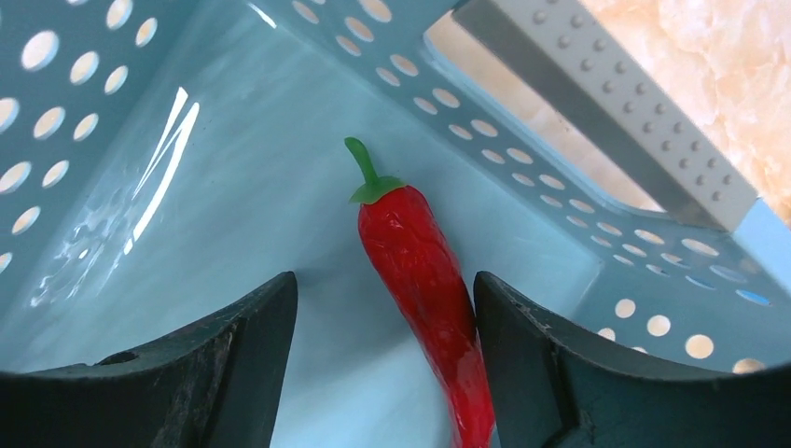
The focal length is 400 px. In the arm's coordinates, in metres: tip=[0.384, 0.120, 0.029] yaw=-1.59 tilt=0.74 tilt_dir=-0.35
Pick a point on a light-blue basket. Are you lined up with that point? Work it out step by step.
Light-blue basket: pixel (179, 181)
Spot straight below the gripper: (385, 282)
Error right in the image ≈ -0.068 m
Error up in the image ≈ 0.038 m
Image right, in the arm's axes = (cos(yaw), sin(yaw)) = (cos(-1.59), sin(-1.59)) = (-0.019, -1.000)
Image up, in the arm's axes = (-sin(yaw), cos(yaw)) = (1.000, -0.019)
Move = error right * image right + error up * image up = -0.068 * (-0.019, -1.000) + 0.038 * (1.000, -0.019) = (0.039, 0.067) m
Goal = tip + move = (0.384, 0.120) + (0.039, 0.067) = (0.423, 0.187) m
Length of the move = sqrt(0.039^2 + 0.067^2) = 0.078 m
Lined up (within 0.02 m)? 0.078 >= 0.02, so no
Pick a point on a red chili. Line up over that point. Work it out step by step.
Red chili: pixel (410, 254)
Spot straight below the gripper: (385, 282)
Error right in the image ≈ 0.004 m
Error up in the image ≈ 0.015 m
Image right, in the arm's axes = (cos(yaw), sin(yaw)) = (cos(-1.59), sin(-1.59)) = (-0.019, -1.000)
Image up, in the arm's axes = (-sin(yaw), cos(yaw)) = (1.000, -0.019)
Move = error right * image right + error up * image up = 0.004 * (-0.019, -1.000) + 0.015 * (1.000, -0.019) = (0.015, -0.004) m
Goal = tip + move = (0.384, 0.120) + (0.015, -0.004) = (0.399, 0.116) m
Length of the move = sqrt(0.015^2 + (-0.004)^2) = 0.016 m
Already lined up (within 0.02 m)? 0.016 < 0.02, so yes
